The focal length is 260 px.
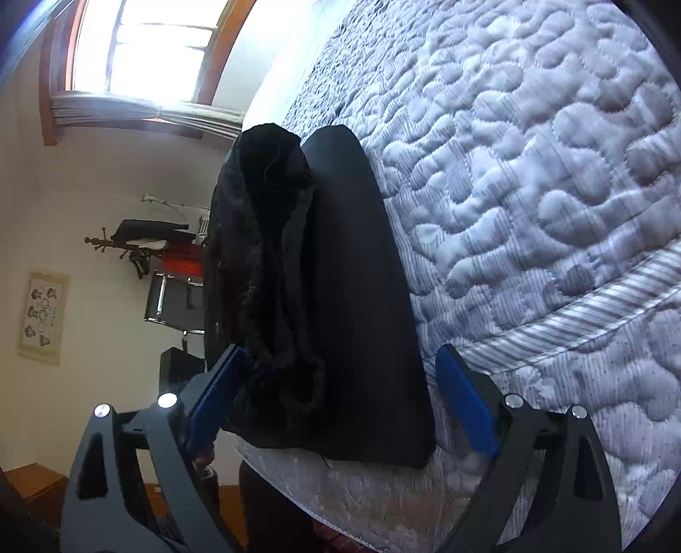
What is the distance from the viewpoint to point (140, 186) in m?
2.10

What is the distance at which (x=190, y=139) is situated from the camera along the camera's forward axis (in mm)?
1914

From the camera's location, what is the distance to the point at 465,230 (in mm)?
116

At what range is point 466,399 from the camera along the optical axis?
0.273 feet

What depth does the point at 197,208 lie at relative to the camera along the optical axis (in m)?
2.63

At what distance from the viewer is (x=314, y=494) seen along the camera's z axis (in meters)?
0.20

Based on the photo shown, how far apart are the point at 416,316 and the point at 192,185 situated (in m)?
2.97

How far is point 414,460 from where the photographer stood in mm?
111

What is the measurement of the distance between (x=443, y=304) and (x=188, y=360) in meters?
0.41

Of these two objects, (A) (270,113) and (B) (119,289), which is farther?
(B) (119,289)

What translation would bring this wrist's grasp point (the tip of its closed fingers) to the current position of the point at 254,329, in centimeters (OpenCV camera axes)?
(-5.2, -0.7, 1.5)

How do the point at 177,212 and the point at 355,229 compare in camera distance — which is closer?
the point at 355,229

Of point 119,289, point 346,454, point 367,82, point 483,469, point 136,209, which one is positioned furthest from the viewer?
point 136,209

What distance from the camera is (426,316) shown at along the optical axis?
135mm

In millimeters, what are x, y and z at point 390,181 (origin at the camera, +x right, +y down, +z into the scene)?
(32, -63, 160)

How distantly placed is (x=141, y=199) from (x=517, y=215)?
323.6 centimetres

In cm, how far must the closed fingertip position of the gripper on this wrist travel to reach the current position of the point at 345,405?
4.0

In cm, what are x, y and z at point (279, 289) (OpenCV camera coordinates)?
(-3.7, 0.6, 15.2)

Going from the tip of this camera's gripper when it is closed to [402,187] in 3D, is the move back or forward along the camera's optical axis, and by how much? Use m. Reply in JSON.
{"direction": "forward", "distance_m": 0.022}

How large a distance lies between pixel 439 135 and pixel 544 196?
7.2cm

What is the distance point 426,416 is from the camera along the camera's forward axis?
0.12 meters

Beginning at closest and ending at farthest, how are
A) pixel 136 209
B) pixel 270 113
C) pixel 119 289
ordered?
pixel 270 113 → pixel 119 289 → pixel 136 209

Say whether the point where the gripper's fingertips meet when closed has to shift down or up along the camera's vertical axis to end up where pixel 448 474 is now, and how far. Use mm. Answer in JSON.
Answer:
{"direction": "down", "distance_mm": 67}

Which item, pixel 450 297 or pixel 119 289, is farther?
pixel 119 289

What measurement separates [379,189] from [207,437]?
16.9cm

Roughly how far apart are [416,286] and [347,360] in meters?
0.06

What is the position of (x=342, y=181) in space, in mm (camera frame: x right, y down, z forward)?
(0, -67, 170)
